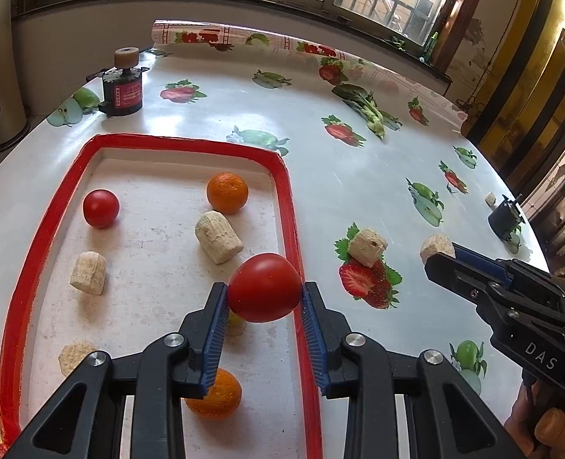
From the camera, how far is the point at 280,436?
14.0 cm

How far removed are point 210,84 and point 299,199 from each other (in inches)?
11.18

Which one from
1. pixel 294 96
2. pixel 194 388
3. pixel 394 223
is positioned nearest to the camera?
pixel 194 388

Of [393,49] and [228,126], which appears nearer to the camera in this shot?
[228,126]

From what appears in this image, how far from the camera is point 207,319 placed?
0.296ft

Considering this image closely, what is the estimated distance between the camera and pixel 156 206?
220 mm

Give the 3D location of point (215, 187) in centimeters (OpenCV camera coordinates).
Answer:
(-5.7, -3.6, 21.7)

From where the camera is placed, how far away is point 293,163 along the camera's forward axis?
0.315 meters

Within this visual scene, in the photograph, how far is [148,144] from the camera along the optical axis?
0.776 feet

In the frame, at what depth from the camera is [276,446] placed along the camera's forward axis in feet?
0.440

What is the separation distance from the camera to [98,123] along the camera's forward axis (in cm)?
26.9

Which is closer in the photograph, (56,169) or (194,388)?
(194,388)

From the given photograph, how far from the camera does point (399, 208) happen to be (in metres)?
0.326

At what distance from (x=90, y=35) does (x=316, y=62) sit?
1.397 meters

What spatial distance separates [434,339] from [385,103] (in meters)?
0.562

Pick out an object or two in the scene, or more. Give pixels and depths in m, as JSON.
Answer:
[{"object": "tray", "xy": [290, 215], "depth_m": 0.227}, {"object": "red tomato", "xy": [101, 208], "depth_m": 0.175}]

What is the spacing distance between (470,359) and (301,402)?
20.9 centimetres

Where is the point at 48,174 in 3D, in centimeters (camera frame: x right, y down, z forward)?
(-25.1, -5.8, 19.8)
